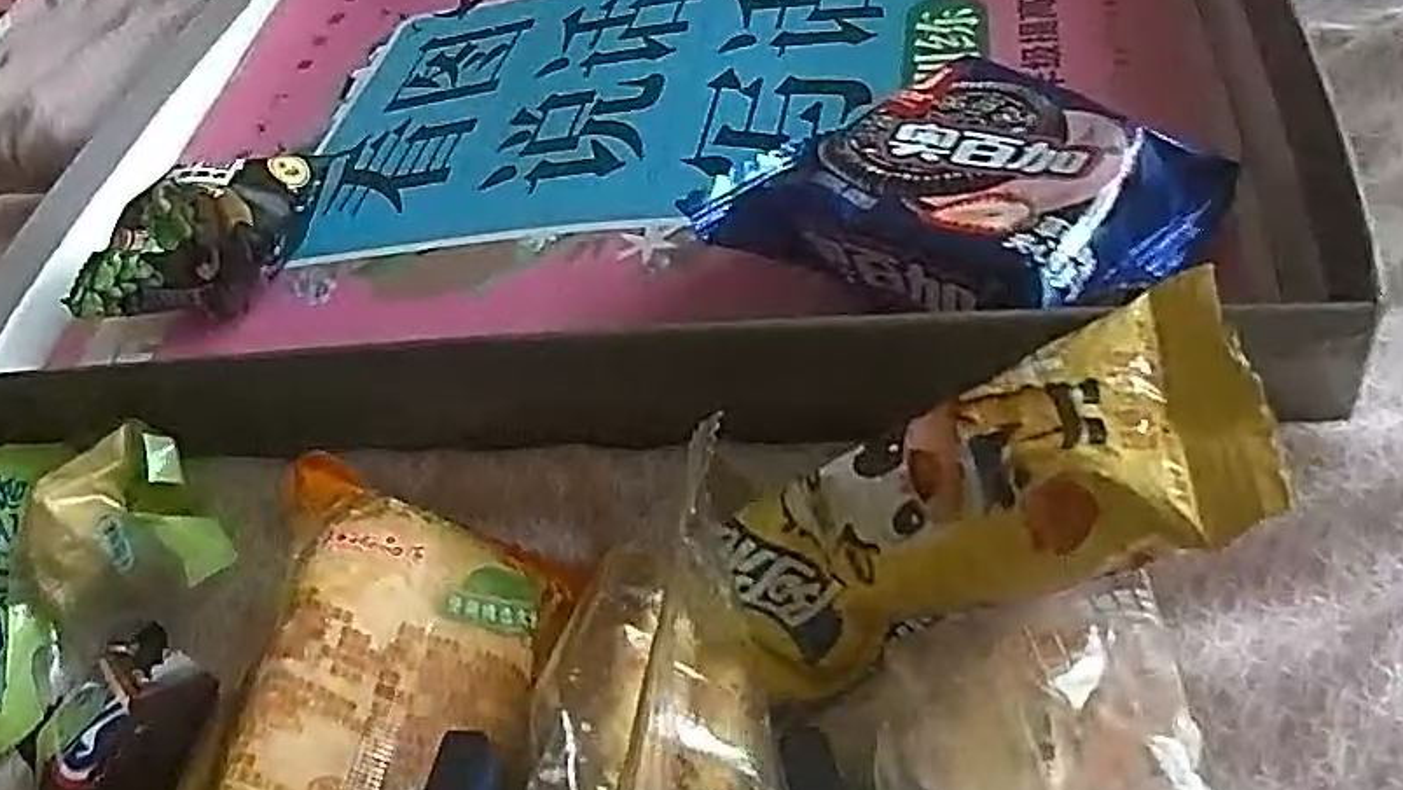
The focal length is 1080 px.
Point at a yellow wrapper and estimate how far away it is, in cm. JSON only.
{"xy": [1122, 441], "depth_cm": 11.0}
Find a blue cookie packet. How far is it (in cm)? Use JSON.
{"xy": [986, 189], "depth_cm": 15.3}
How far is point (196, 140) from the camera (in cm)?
30.7
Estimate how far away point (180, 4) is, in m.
0.383
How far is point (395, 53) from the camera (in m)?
0.303
